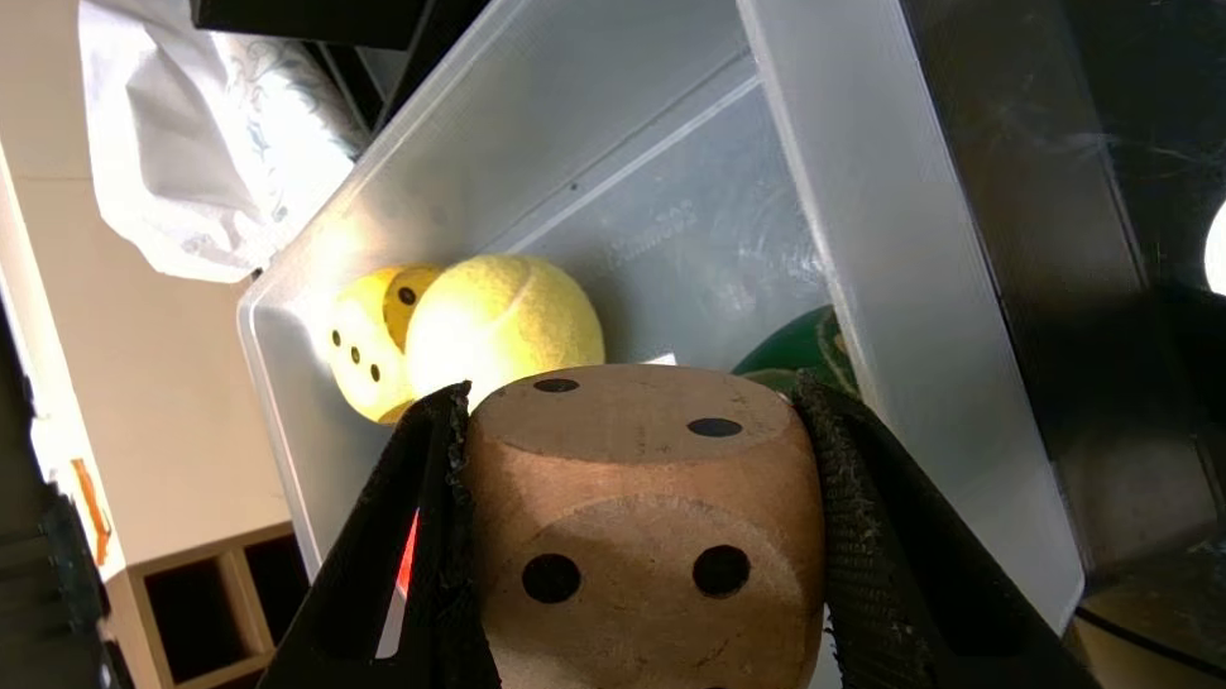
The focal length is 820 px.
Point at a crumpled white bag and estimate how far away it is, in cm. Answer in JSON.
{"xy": [187, 132], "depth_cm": 33.4}
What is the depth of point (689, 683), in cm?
9.7
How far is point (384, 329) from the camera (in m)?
0.294
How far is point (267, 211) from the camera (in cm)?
36.2
